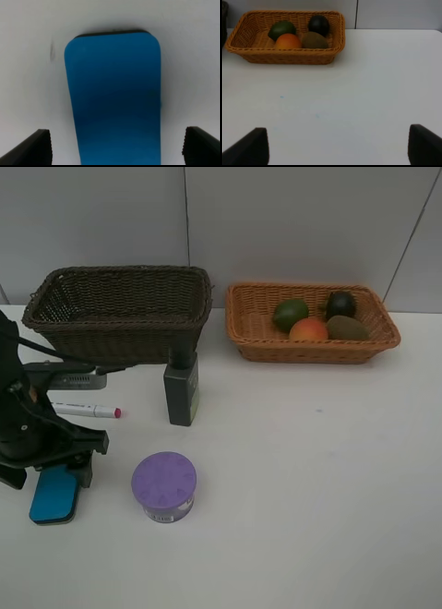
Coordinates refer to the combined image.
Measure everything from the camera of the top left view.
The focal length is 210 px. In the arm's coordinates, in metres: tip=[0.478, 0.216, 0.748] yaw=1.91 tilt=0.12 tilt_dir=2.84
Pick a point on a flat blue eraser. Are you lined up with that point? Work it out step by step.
Flat blue eraser: at (113, 92)
Going straight down, the gripper lands at: (116, 127)
Error right in the image ≈ -0.002 m
Error up in the image ≈ 0.024 m
Image right, in the arm's axes = (cos(yaw), sin(yaw)) = (cos(1.91), sin(1.91)) = (-0.333, 0.943)
Image up, in the arm's axes = (-sin(yaw), cos(yaw)) = (-0.943, -0.333)
Move = error right × image right + error up × image up = -0.002 × (-0.333, 0.943) + 0.024 × (-0.943, -0.333) = (-0.022, -0.010) m
Target = tip + move = (0.478, 0.216) + (-0.022, -0.010) = (0.456, 0.206) m
Distance to move = √((-0.022)² + (-0.010)²) = 0.024 m
Lined up (within 0.02 m)? 0.024 ≥ 0.02, so no
